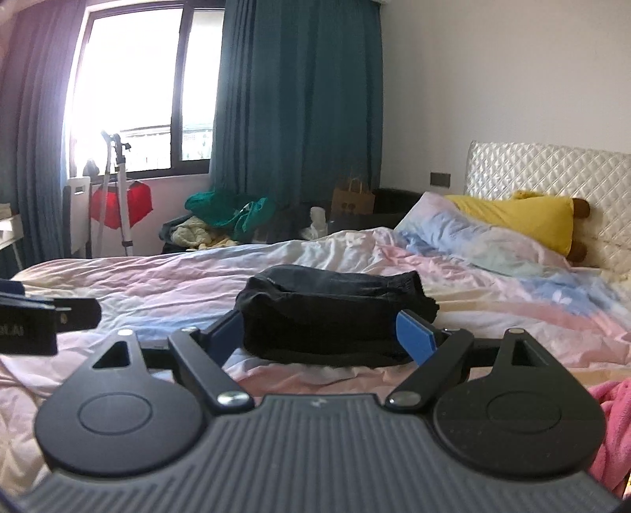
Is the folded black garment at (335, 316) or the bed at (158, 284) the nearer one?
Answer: the folded black garment
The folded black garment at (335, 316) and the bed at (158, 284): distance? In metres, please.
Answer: 0.50 meters
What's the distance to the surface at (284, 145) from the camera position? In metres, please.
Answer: 2.00 meters
